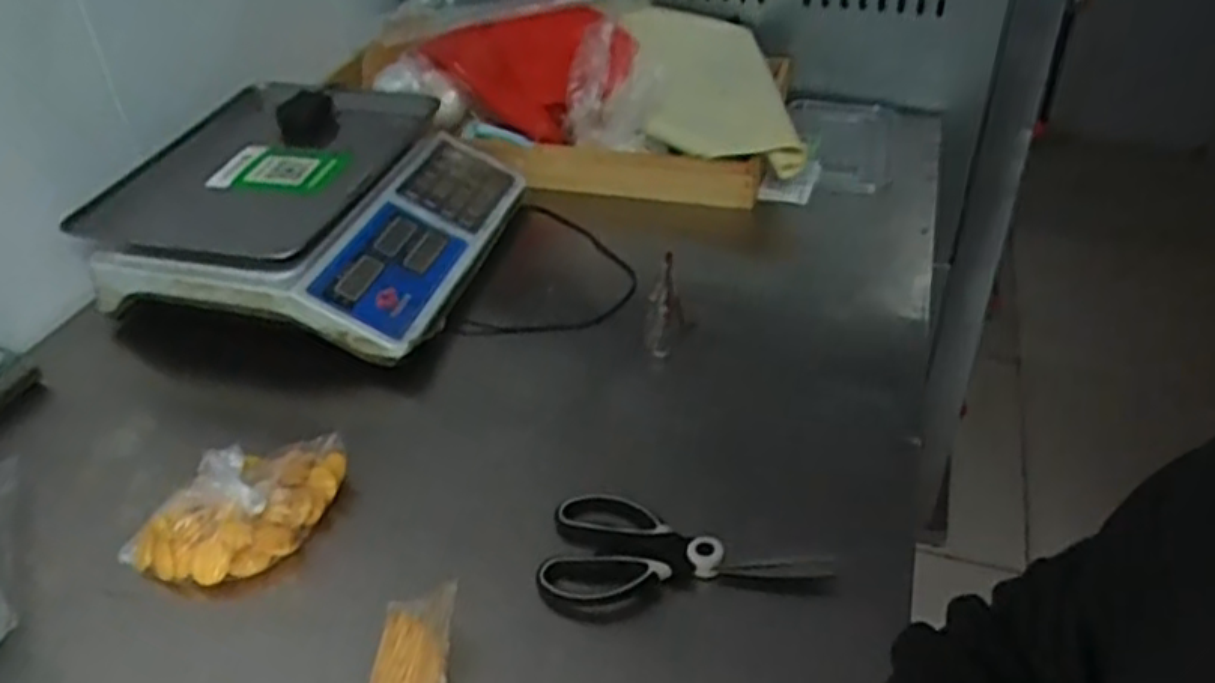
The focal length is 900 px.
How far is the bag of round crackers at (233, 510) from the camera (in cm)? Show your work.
Endpoints: (335, 433), (199, 587)
Physical span ≈ 14.7 cm
Span in pixels = √((335 − 199)² + (587 − 433)²) = 205 px
Distance = focal length × physical span ÷ span in pixels = 900 × 14.7 ÷ 205 = 64.5 cm
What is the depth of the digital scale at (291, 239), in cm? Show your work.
Endpoints: (77, 207), (472, 277)
Physical span ≈ 40.2 cm
Span in pixels = √((472 − 77)² + (277 − 207)²) = 401 px
Distance = focal length × physical span ÷ span in pixels = 900 × 40.2 ÷ 401 = 90.2 cm
